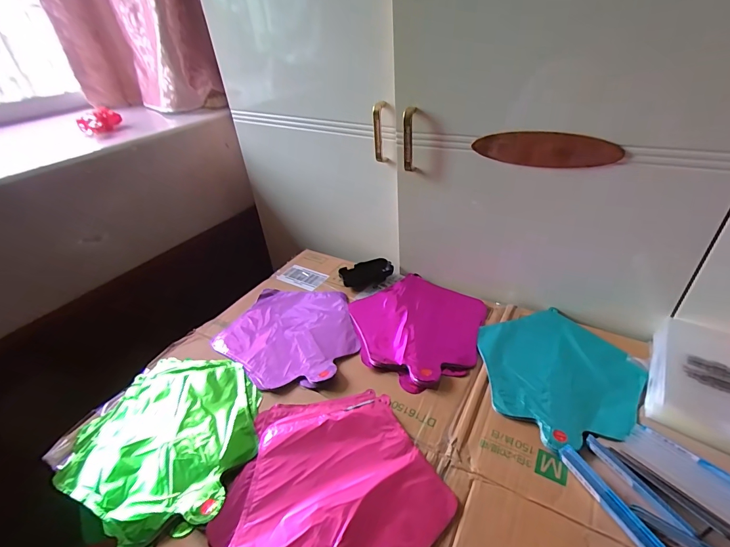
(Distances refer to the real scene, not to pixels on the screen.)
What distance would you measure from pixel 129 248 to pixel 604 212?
1108 millimetres

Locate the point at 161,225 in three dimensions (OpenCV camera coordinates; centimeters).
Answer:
(-58.9, -14.0, 106.6)

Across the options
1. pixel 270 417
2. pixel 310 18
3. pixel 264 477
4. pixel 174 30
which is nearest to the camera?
pixel 264 477

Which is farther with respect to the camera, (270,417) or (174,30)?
(174,30)

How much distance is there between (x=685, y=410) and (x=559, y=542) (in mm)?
246

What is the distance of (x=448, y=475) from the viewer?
435 mm

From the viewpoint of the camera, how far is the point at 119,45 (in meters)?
1.39

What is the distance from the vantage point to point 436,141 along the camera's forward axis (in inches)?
23.88

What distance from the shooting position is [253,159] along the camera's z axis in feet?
3.28

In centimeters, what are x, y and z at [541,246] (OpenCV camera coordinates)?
(32.3, -5.0, 67.1)

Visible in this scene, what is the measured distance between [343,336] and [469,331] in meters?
0.21

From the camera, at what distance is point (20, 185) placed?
2.089 ft

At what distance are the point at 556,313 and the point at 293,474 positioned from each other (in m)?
0.50

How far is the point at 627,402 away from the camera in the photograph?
0.49 metres

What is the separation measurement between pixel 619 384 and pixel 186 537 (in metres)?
0.58

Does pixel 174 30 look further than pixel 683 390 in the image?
Yes

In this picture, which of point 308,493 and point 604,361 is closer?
point 308,493

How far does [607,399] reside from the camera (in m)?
0.49

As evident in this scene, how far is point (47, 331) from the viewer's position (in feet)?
2.48

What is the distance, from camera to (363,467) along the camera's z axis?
0.44 metres

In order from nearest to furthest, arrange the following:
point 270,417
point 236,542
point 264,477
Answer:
point 236,542 → point 264,477 → point 270,417

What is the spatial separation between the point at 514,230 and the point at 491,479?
1.421 ft

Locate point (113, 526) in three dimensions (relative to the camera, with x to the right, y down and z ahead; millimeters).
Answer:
(-285, 287, 416)
